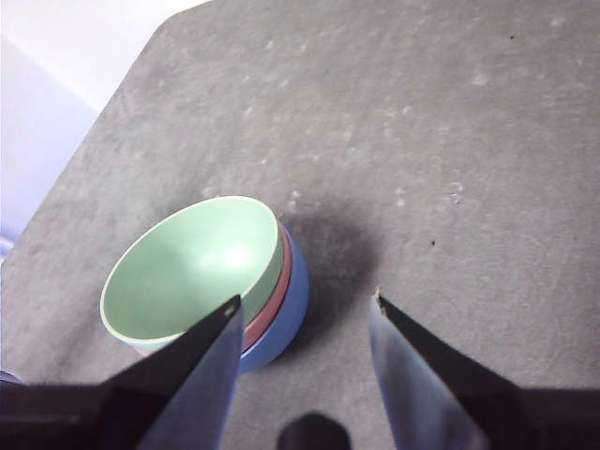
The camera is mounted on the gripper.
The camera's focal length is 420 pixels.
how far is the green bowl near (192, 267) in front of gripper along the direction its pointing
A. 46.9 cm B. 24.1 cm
B
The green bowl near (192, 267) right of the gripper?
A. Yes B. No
B
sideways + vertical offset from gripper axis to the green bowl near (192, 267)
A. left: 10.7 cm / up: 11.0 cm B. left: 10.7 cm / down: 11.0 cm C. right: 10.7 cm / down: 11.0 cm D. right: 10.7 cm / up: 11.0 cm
B
